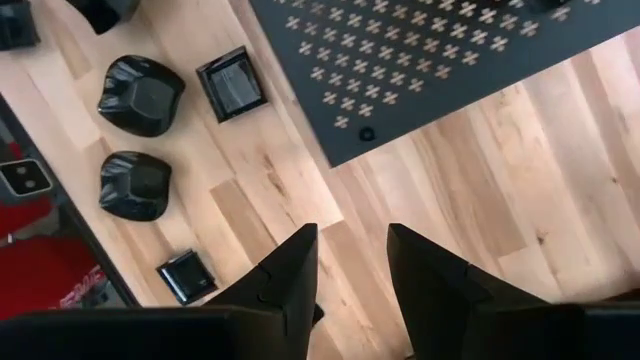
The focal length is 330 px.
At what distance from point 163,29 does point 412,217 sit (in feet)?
1.128

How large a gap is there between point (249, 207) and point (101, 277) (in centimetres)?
26.0

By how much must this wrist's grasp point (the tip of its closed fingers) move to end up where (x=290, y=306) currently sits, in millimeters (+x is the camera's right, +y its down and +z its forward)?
(-18, 6, -47)

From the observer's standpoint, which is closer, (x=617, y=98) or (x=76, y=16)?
(x=617, y=98)

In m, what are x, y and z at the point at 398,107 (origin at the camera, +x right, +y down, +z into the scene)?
(0.042, -0.042, 0.190)

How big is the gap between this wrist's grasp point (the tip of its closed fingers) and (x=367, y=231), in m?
0.266

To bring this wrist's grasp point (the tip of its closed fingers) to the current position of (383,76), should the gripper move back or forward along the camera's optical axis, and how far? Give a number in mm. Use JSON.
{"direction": "forward", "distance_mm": 78}

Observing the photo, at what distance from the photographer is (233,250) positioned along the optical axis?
0.403 metres

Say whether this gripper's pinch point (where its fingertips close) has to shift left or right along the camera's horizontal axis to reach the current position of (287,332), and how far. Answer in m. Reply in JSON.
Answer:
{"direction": "left", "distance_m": 0.018}

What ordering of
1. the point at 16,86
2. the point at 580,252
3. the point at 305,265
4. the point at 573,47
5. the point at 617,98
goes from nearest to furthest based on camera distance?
the point at 305,265 → the point at 573,47 → the point at 617,98 → the point at 580,252 → the point at 16,86

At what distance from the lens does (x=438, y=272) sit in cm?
7.0

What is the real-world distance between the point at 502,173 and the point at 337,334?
273 mm

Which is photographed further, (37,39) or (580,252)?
(37,39)

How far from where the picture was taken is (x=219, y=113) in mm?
354

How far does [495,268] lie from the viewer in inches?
14.04

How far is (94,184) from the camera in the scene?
41.1 cm

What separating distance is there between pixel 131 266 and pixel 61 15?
12.36 inches

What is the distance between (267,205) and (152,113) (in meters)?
0.164

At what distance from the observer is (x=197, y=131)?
374 mm

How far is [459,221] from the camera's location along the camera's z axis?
351mm

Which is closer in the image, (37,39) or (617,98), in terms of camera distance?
(617,98)

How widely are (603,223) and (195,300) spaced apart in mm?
479

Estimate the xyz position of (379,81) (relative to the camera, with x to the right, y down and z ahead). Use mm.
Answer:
(31, -57, 188)

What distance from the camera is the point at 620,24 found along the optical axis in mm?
165

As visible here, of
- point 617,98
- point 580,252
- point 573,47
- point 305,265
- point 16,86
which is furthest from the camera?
point 16,86

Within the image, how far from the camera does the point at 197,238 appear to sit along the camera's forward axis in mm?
406

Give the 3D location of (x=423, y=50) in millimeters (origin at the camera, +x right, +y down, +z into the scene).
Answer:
(54, -72, 181)
